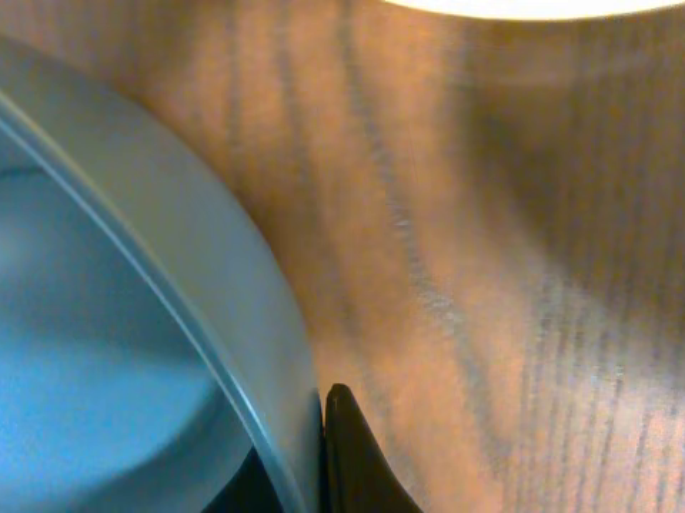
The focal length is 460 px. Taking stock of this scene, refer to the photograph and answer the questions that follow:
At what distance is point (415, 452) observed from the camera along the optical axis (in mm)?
122

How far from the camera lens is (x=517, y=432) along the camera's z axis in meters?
0.115

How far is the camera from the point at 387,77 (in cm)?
9.7

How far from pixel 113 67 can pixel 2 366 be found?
10.4 centimetres

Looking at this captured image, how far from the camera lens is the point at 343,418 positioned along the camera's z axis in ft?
0.249

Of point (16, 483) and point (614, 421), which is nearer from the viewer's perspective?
point (614, 421)

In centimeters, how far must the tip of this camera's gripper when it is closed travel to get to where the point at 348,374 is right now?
2.6

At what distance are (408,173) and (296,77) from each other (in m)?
0.032

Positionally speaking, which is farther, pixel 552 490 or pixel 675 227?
pixel 552 490

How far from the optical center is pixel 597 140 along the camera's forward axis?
3.67 inches

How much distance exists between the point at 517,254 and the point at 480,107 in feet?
0.105

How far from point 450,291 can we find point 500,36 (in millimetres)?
54

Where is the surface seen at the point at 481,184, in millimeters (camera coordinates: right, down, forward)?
(29, -15, 100)

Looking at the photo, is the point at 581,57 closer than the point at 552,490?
Yes

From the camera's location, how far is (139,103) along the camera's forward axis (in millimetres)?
109

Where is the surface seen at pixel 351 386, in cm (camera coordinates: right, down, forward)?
(0.2, 3.4, 12.0)

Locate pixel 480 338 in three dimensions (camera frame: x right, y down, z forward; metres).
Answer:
(0.032, 0.019, 0.110)

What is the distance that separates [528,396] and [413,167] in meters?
0.060

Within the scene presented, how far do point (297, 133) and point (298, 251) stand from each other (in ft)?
0.092

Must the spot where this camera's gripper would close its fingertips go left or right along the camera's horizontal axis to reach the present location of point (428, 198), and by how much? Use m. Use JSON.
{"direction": "right", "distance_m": 0.025}

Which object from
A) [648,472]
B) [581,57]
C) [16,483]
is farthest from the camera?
[16,483]

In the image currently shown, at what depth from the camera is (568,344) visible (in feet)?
0.348

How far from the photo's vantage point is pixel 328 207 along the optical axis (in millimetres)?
108

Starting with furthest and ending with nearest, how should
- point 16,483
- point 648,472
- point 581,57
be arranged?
point 16,483
point 648,472
point 581,57

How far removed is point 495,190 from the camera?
0.327 feet

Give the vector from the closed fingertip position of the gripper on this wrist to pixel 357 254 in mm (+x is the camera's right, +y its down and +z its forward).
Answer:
(10, -35, 15)

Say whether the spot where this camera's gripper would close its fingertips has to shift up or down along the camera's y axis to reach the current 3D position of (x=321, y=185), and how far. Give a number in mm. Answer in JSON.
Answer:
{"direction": "up", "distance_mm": 51}
